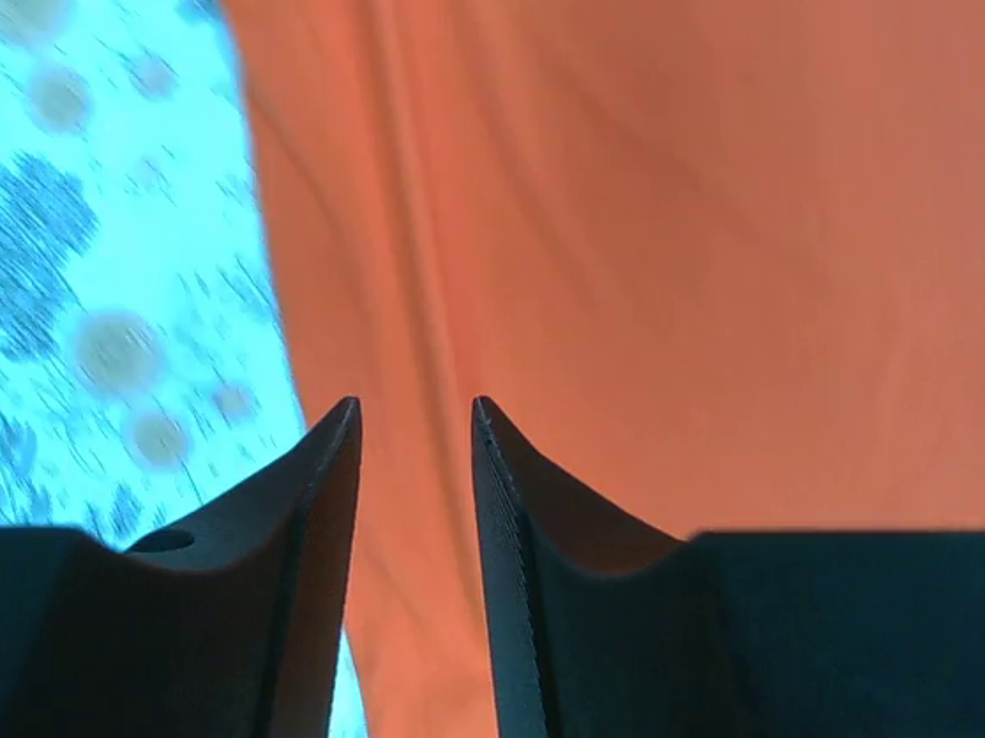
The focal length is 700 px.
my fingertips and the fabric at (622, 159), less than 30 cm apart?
yes
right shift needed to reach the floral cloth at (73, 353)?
no
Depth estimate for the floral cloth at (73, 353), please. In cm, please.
29.3 cm from the camera.
